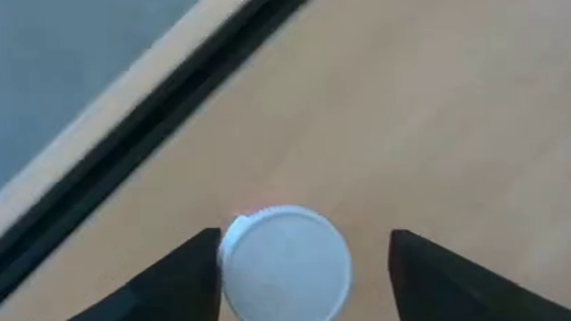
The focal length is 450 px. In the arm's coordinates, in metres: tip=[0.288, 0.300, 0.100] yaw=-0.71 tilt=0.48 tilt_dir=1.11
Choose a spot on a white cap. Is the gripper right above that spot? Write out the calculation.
White cap: at (285, 261)
Spot straight below the gripper: (308, 247)
Error right in the image ~ -0.004 m
Error up in the image ~ -0.002 m
Image right, in the arm's axes = (cos(yaw), sin(yaw)) = (cos(-0.71), sin(-0.71)) = (0.758, -0.652)
Image up, in the arm's axes = (-sin(yaw), cos(yaw)) = (0.652, 0.758)
Move = error right * image right + error up * image up = -0.004 * (0.758, -0.652) + (-0.002) * (0.652, 0.758) = (-0.004, 0.001) m
Goal = tip + move = (0.288, 0.300) + (-0.004, 0.001) = (0.284, 0.301) m
Length of the move = sqrt((-0.004)**2 + 0.001**2) = 0.004 m
Lined up (within 0.02 m)? 0.004 < 0.02, so yes
